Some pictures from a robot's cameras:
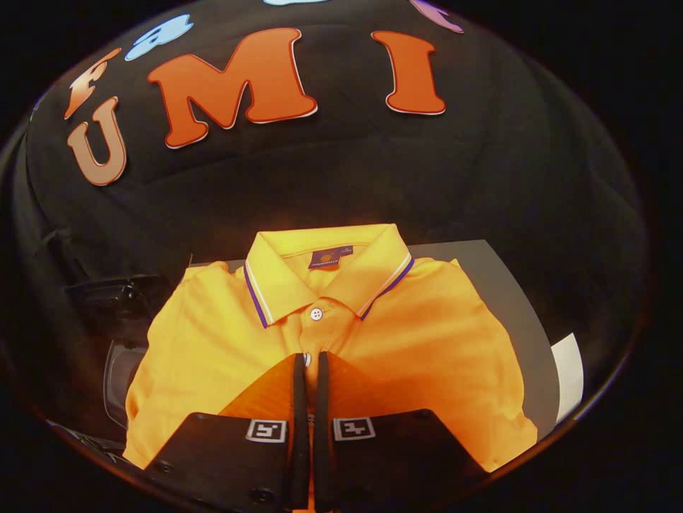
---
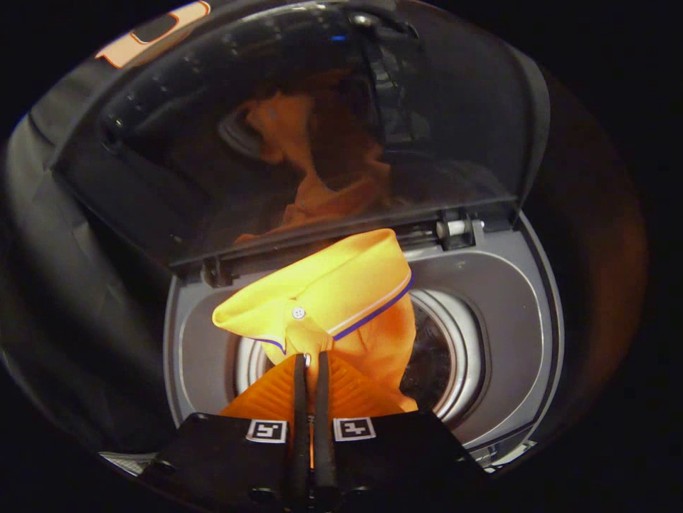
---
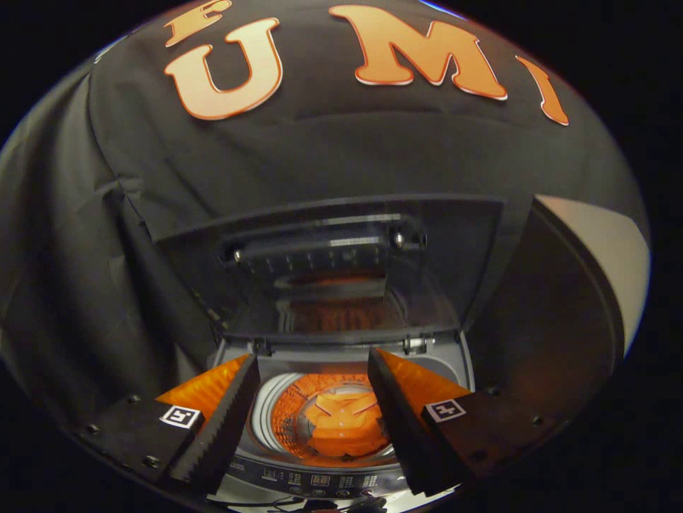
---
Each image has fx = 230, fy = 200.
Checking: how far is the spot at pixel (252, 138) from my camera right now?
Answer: 17in
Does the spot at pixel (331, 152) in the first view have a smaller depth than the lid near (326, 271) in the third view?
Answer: no
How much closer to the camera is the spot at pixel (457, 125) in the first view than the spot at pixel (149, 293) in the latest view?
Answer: 4in
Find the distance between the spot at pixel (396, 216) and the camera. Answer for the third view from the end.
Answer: 25in
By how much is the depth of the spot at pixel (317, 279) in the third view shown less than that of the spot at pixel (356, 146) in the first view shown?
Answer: 10in
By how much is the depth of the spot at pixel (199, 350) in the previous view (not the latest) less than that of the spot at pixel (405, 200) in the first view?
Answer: 16in
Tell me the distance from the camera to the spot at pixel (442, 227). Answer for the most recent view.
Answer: 8in
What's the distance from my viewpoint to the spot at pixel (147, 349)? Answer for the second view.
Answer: 16in
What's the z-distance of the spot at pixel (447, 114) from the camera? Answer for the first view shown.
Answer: 17in
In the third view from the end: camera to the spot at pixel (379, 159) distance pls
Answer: 20in
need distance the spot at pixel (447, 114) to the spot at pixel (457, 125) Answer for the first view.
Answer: 2in
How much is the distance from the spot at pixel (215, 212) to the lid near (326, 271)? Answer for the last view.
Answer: 21in
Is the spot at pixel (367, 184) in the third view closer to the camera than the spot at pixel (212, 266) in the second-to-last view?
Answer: no
